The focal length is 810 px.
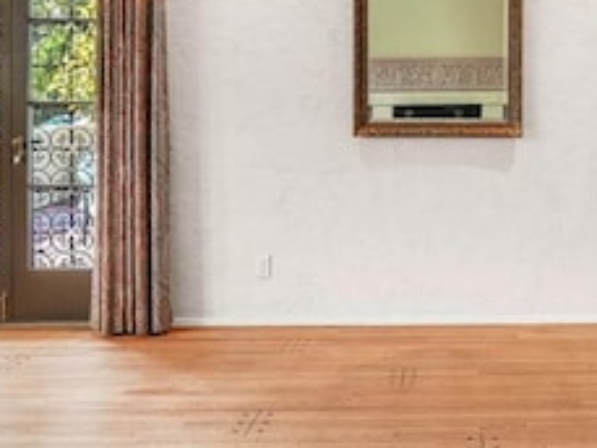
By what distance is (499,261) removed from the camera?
14.9ft

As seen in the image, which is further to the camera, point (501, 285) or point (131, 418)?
point (501, 285)

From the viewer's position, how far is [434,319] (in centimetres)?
463

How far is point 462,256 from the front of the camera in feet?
15.0

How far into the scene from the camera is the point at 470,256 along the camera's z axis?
4573 millimetres

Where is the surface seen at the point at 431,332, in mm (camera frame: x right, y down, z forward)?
(747, 584, 4486)

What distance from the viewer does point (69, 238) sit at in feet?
16.4

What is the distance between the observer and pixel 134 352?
4428mm

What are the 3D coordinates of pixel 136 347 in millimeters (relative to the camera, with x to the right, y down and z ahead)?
(-774, 607, 4515)

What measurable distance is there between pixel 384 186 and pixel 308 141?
1.62 feet

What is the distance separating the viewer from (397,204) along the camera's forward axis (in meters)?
4.60

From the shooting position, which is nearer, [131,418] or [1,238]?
[131,418]

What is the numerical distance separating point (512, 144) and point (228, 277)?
176 centimetres

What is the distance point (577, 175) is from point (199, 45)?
224 centimetres

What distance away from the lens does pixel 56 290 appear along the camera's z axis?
5.02 metres

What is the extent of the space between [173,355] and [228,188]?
95cm

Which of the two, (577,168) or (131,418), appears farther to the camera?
(577,168)

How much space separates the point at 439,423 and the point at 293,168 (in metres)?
1.88

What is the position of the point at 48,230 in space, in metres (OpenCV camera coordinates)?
(-1.36, 0.01, 5.02)

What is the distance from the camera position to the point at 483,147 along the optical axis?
445 cm

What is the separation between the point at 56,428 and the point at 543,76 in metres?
2.88
